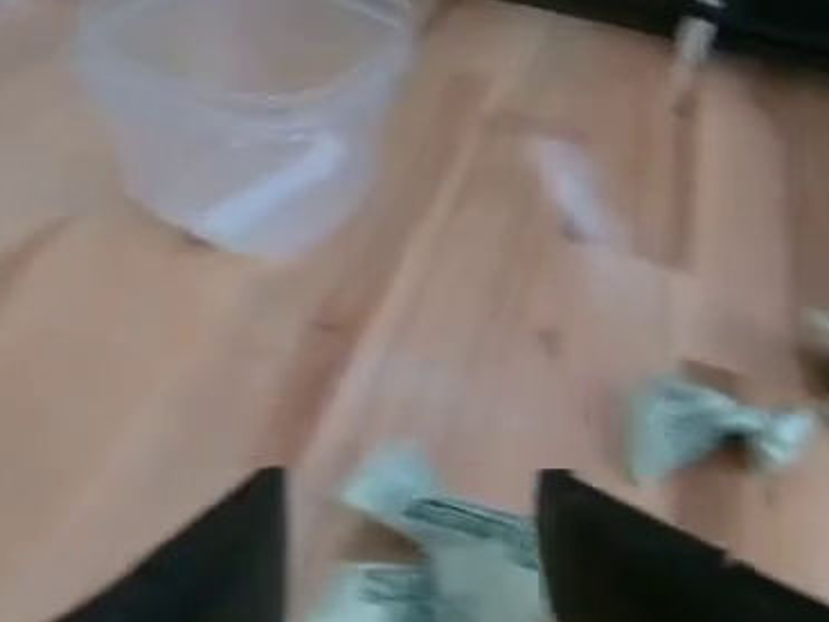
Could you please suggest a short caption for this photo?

Crumpled items on a wooden surface

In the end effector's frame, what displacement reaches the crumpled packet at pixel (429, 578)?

Right 0.3 in, then down 1.6 in, then forward 1.5 in.

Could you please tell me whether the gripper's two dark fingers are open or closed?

The gripper's fingers are open, with a gap between them.

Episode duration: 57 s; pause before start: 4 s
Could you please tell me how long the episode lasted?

57 s

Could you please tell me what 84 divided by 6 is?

84 divided by 6 is 14.

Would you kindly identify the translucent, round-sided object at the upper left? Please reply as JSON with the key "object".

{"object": "plastic container"}

